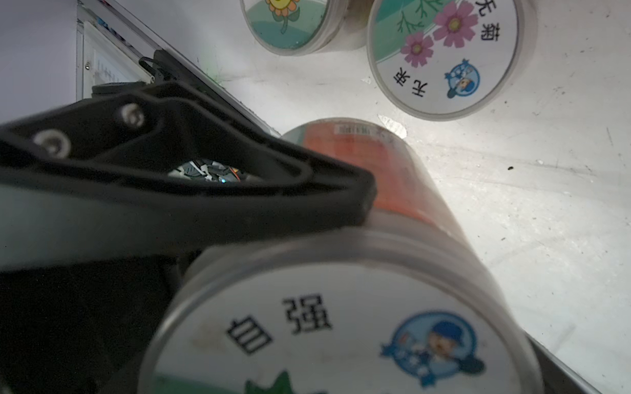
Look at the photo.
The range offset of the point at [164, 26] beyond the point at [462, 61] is 26.2 centimetres.
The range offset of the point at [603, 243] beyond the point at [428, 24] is 6.5 centimetres.
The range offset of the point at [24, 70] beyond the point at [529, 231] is 28.8 centimetres.
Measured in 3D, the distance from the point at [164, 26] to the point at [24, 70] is 29.0 centimetres.
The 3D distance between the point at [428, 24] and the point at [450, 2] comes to 1.4 centimetres.
